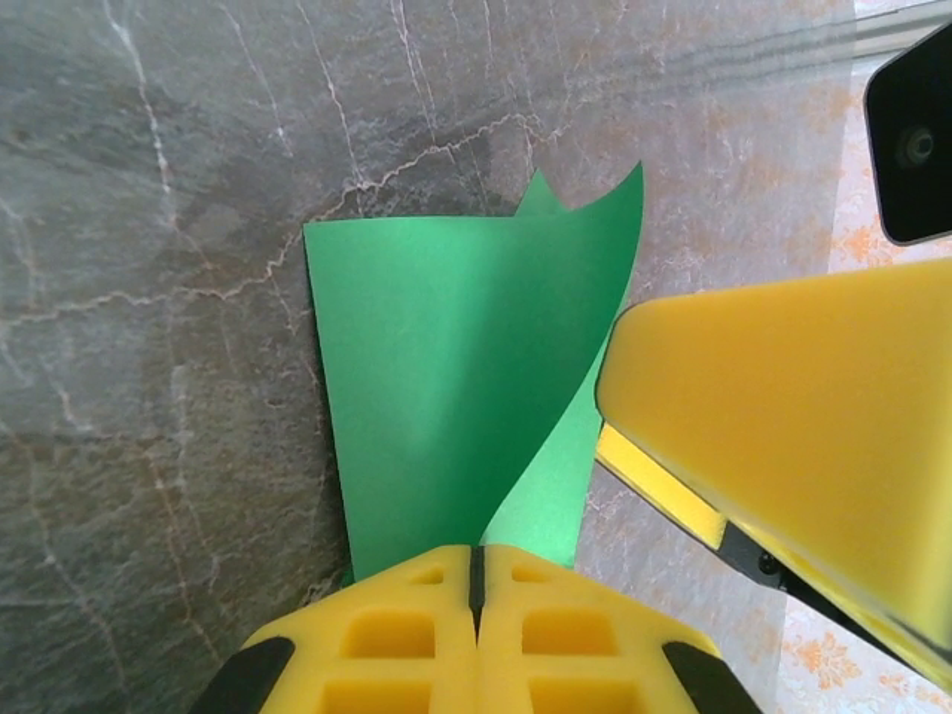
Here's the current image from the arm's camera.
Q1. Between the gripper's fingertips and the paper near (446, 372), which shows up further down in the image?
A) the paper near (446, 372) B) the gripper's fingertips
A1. B

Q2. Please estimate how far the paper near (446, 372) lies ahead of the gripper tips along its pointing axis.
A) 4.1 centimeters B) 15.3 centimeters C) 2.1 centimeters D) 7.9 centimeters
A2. C

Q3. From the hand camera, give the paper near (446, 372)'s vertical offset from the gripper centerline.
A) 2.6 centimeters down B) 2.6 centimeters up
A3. B

